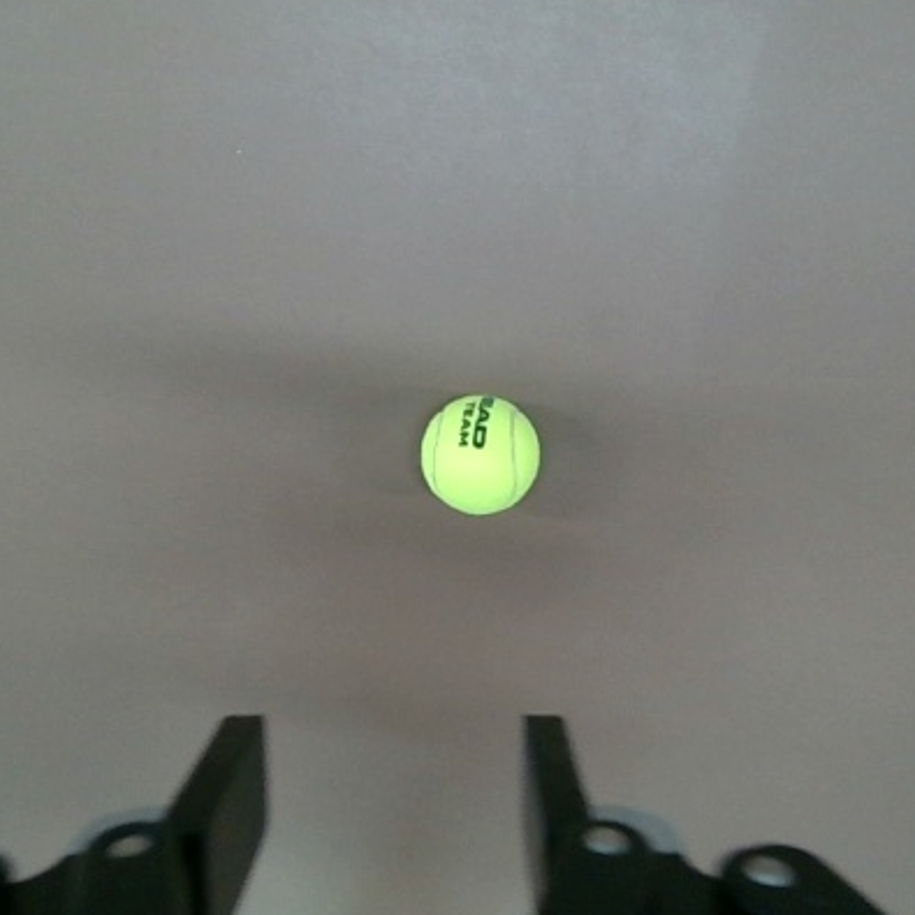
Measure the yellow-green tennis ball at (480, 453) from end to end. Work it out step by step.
Physical size ≈ 6.4 cm
Edges: (480, 394), (480, 515)
Apparent size = 515 − 394 = 121 px
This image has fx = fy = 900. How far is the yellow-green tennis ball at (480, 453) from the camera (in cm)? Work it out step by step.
Depth = focal length × physical size / apparent size = 900 × 6.4 / 121 = 47.6 cm
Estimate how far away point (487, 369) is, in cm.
52.0
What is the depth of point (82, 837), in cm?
61.0
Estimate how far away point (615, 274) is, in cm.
50.3
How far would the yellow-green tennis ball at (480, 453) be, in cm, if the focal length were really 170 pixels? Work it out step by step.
Depth = focal length × physical size / apparent size = 170 × 6.4 / 121 = 9.0 cm
